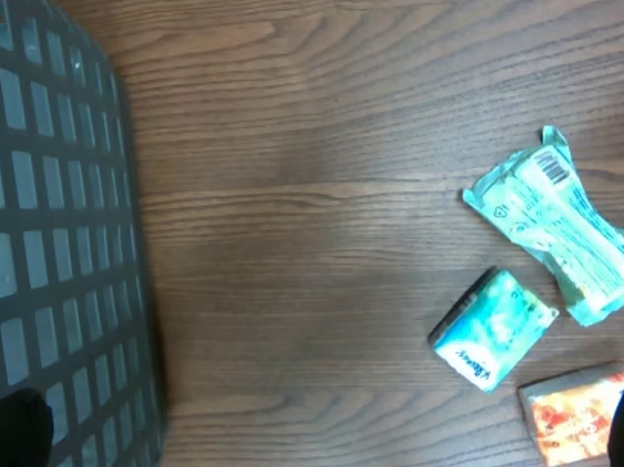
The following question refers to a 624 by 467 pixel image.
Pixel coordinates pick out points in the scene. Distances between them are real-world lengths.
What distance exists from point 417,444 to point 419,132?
23.6cm

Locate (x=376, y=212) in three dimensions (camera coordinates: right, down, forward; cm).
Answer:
(4.8, -1.6, 37.1)

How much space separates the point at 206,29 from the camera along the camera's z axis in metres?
0.38

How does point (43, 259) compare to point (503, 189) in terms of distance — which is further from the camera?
point (503, 189)

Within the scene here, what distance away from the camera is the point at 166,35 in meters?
0.38

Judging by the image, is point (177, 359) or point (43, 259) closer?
point (43, 259)

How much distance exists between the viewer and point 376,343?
1.236 feet

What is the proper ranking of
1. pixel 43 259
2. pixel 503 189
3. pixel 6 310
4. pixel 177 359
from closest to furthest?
pixel 6 310 < pixel 43 259 < pixel 503 189 < pixel 177 359

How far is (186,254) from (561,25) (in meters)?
0.32

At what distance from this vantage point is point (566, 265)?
32.4 centimetres

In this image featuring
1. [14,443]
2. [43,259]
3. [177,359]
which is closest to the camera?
[14,443]

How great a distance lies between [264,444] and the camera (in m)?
0.39

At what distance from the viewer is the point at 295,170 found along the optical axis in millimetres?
377

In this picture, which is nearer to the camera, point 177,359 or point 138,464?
point 138,464

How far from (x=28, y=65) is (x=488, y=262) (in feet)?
1.01

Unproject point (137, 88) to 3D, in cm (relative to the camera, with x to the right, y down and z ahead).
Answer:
(-13.6, -11.3, 38.8)

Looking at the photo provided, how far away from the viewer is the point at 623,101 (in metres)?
0.34

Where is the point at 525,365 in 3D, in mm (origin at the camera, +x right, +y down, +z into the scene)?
(158, 98, 364)

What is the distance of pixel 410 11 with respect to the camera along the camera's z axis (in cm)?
36.0

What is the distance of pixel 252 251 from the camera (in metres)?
0.38

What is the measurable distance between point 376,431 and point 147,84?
32.0 cm

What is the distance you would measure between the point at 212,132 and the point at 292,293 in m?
0.14

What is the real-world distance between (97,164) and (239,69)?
13.4 cm
